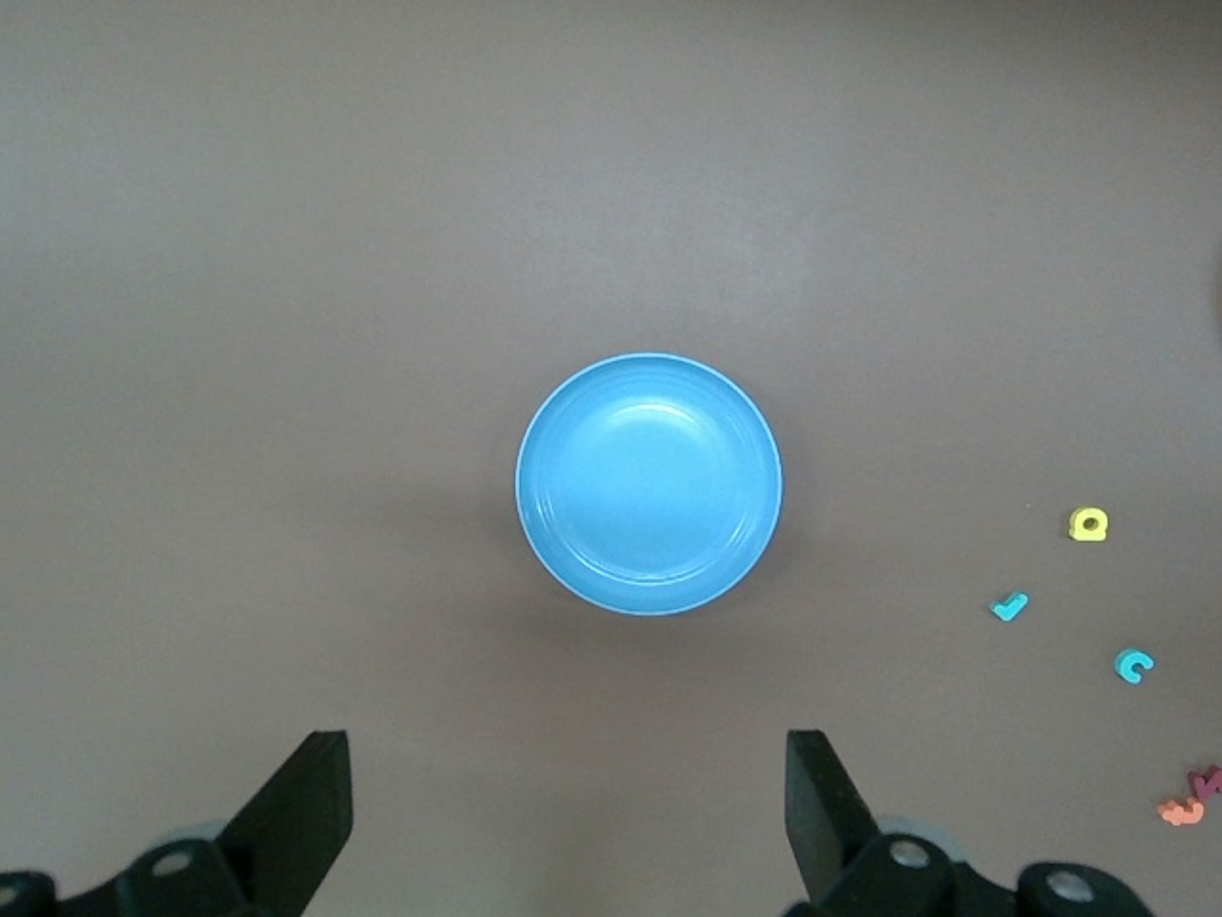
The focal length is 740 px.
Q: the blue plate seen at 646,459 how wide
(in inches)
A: 7.7 in
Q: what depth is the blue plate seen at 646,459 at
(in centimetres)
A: 56.5 cm
